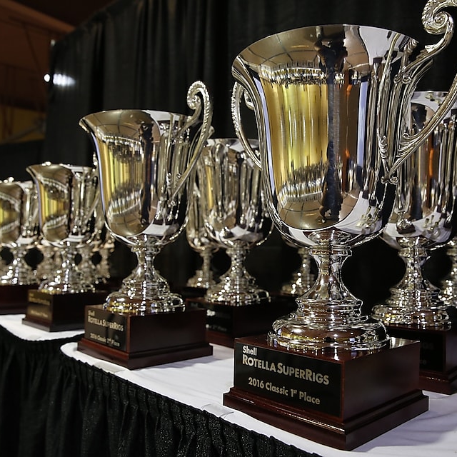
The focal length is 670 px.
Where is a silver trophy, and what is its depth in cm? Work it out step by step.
Position in the image: (338, 152)
Edge pixels: (306, 349), (355, 26)
Apparent size = sqrt((355 - 306)^2 + (349 - 26)^2) = 327 px
Physical size: about 37.1 cm
Depth = focal length * physical size / apparent size = 670 * 37.1 / 327 = 76.0 cm
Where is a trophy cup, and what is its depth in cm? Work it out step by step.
Position in the image: (146, 227)
Edge pixels: (142, 366), (153, 111)
Apparent size = sqrt((153 - 142)^2 + (366 - 111)^2) = 255 px
Physical size: about 41.1 cm
Depth = focal length * physical size / apparent size = 670 * 41.1 / 255 = 108.0 cm
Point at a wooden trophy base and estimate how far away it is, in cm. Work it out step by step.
Position in the image: (327, 390)
Edge pixels: (233, 384), (427, 397)
Apparent size = sqrt((427 - 233)^2 + (397 - 384)^2) = 194 px
Physical size: about 21.4 cm
Depth = focal length * physical size / apparent size = 670 * 21.4 / 194 = 73.9 cm
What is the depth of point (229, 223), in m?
1.25
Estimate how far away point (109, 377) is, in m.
0.95
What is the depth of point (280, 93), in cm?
76.6
